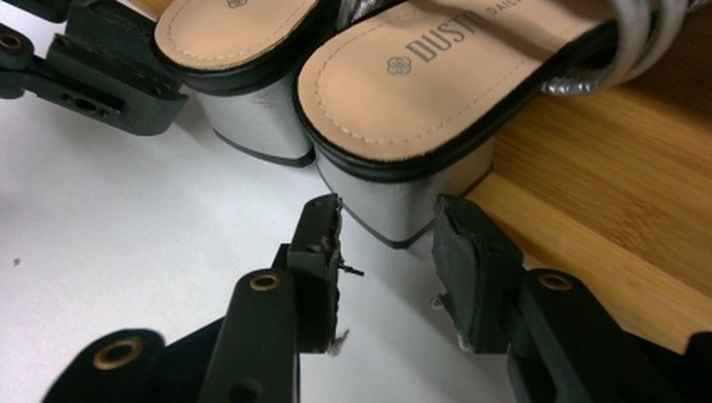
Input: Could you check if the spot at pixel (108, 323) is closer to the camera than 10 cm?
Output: no
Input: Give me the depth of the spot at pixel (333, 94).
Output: The camera is 9.9 cm from the spot at pixel (333, 94).
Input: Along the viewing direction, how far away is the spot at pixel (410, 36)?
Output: It's 10.6 cm away.
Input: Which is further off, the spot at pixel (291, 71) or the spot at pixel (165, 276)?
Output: The spot at pixel (165, 276) is more distant.
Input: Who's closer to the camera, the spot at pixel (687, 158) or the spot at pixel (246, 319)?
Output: The spot at pixel (246, 319) is closest.
